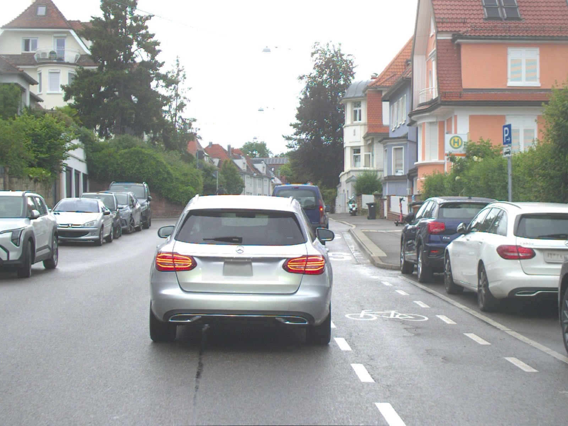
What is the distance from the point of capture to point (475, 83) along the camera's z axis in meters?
54.9

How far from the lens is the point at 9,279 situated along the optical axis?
2120 centimetres

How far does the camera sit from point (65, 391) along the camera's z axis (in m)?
9.22

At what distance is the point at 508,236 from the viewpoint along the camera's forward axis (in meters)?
15.9

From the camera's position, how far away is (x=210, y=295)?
10777 mm

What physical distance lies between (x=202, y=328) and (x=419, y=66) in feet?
222

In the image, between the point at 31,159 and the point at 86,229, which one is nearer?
the point at 86,229

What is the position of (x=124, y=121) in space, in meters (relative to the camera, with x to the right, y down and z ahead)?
(-10.12, -5.79, 77.09)

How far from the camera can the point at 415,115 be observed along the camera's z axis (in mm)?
72557

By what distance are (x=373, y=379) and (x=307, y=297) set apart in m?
1.13

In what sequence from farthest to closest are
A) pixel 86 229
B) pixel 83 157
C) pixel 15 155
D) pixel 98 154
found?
pixel 98 154 → pixel 83 157 → pixel 15 155 → pixel 86 229

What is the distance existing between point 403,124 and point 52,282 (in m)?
58.4

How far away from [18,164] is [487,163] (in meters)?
17.6

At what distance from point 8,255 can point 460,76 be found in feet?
120

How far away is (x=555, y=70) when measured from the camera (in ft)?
180

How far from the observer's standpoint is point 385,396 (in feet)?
29.8

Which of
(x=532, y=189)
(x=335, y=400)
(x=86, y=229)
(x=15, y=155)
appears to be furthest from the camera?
(x=15, y=155)

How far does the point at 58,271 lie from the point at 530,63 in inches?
1419

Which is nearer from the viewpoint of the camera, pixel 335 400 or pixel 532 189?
pixel 335 400

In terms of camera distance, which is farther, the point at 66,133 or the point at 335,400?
the point at 66,133

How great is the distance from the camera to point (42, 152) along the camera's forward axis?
46438 mm

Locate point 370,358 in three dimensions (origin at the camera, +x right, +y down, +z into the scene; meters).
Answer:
(0.80, 1.34, 11.33)

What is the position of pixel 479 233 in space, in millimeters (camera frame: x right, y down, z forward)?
(2864, 292, 17846)
